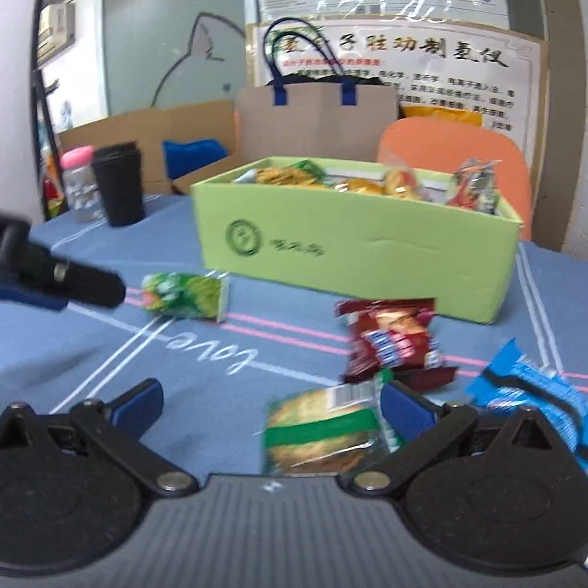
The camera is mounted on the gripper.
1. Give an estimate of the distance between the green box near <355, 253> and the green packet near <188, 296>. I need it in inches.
Looks like 5.4 inches.
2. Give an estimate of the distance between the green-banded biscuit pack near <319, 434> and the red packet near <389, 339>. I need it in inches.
Looks like 3.2 inches.
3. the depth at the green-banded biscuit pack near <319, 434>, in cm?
About 13.9 centimeters.
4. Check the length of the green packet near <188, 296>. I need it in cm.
About 7.2 centimeters.
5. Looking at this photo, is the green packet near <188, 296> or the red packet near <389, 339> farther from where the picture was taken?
The green packet is deeper.
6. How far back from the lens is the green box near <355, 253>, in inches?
Its depth is about 10.3 inches.
